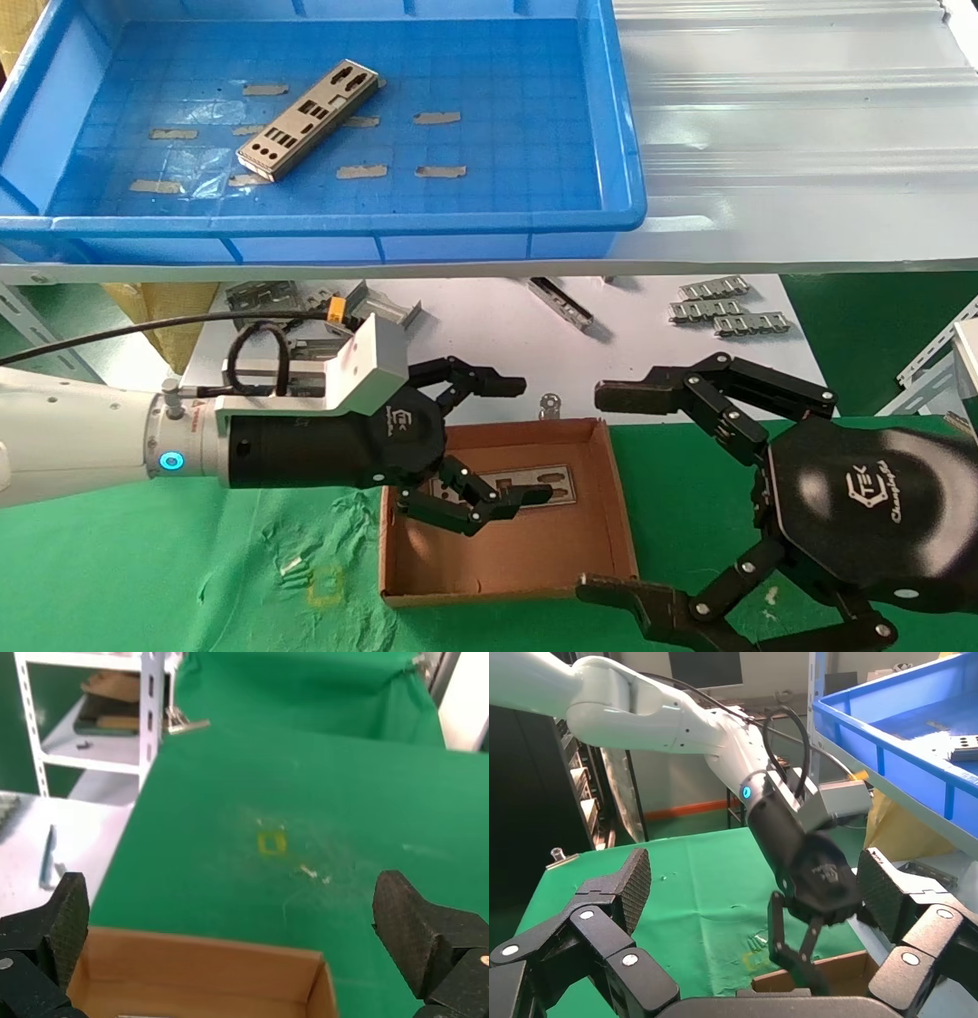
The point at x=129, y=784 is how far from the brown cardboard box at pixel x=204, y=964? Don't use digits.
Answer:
one thousand five hundred eighty-five millimetres
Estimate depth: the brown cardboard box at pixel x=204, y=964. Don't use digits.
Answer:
three hundred twenty-four millimetres
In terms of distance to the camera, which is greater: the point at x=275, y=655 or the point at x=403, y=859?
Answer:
the point at x=275, y=655
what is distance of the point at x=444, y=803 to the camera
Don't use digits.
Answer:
six hundred twenty-one millimetres
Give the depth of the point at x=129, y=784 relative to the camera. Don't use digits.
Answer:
one thousand eight hundred sixteen millimetres
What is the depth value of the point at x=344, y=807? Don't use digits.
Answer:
five hundred eighty-one millimetres
